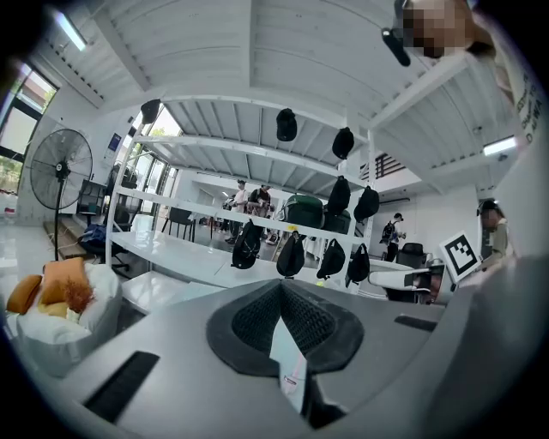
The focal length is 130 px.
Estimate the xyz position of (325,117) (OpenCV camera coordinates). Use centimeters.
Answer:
(69.6, -143.0, 149.5)

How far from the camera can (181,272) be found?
63.0 cm

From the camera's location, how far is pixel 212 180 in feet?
18.185

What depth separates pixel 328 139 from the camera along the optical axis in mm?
1037

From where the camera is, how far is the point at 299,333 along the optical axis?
0.249 ft

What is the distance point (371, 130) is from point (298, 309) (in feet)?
8.205

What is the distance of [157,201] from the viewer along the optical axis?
64.2 centimetres

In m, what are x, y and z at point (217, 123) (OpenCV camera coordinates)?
(-0.572, -0.916, 1.033)

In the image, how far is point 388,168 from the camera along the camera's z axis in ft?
10.693

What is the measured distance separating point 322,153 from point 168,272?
66.56 inches

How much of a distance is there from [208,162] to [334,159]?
130.8 cm

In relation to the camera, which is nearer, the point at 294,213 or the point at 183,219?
the point at 294,213

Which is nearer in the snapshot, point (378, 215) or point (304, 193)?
point (304, 193)

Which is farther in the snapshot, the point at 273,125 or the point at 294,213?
the point at 273,125

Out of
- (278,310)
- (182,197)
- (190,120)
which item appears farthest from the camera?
(182,197)

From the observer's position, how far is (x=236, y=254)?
639 millimetres

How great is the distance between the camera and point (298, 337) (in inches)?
3.01

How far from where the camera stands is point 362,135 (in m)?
1.584

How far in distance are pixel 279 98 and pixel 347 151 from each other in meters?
1.340

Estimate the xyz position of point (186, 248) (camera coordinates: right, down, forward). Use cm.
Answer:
(-79.2, 26.9, 99.6)

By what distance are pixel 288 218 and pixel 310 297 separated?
2.671ft

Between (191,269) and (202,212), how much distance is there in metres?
0.356

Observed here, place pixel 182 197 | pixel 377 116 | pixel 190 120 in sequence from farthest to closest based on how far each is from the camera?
pixel 182 197 > pixel 377 116 > pixel 190 120
